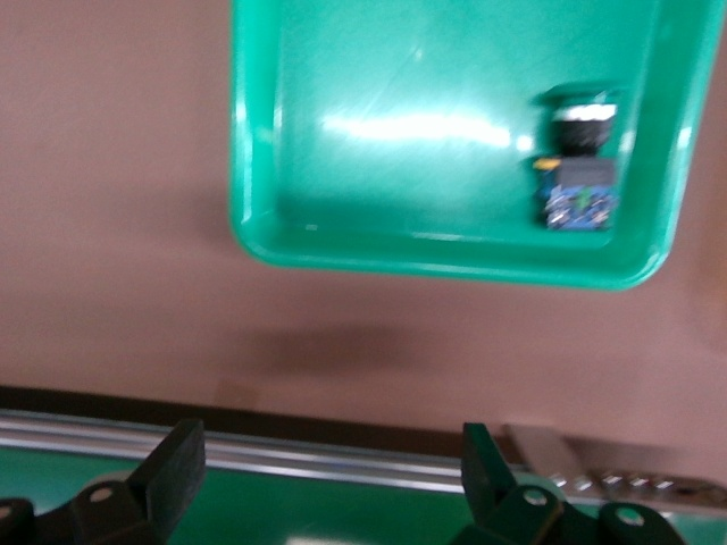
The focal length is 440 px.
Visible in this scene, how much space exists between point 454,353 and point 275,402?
12.7cm

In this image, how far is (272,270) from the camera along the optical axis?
0.282 metres

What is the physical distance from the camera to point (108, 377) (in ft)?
0.990

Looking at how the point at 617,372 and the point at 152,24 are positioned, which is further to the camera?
the point at 617,372

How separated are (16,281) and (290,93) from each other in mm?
219

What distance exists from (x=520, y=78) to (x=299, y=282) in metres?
0.180

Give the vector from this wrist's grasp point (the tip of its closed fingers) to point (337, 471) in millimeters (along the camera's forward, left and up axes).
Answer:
(76, 5, -48)

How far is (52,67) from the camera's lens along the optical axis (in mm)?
257

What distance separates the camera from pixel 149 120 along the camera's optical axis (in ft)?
0.861

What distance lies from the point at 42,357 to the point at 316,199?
22.0 centimetres

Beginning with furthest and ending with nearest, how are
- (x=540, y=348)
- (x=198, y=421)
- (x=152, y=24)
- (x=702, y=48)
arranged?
(x=540, y=348) → (x=152, y=24) → (x=702, y=48) → (x=198, y=421)

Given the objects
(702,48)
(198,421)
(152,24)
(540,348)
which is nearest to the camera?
(198,421)

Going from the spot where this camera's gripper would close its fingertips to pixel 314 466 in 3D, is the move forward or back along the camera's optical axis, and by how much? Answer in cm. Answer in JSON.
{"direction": "forward", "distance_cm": 7.7}

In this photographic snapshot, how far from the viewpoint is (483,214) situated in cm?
27.1

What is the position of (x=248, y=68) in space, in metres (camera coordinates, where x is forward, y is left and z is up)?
(0.236, 0.064, 0.111)

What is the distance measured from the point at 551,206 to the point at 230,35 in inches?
8.16

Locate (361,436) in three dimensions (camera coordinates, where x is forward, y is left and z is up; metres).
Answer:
(0.306, 0.003, -0.113)

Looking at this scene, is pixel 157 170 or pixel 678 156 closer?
pixel 678 156

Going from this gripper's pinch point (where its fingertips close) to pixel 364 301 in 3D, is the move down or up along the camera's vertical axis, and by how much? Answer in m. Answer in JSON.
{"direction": "up", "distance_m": 0.042}

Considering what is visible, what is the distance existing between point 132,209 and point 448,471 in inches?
9.76

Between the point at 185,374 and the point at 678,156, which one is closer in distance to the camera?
the point at 678,156

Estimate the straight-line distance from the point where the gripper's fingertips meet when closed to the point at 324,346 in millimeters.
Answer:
130

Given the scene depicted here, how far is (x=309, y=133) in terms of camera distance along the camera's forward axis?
262 millimetres

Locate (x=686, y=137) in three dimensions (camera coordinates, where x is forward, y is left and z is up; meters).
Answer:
(0.238, -0.175, 0.075)

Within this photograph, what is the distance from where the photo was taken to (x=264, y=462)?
240 mm

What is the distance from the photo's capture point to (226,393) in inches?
11.88

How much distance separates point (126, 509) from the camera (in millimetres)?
100
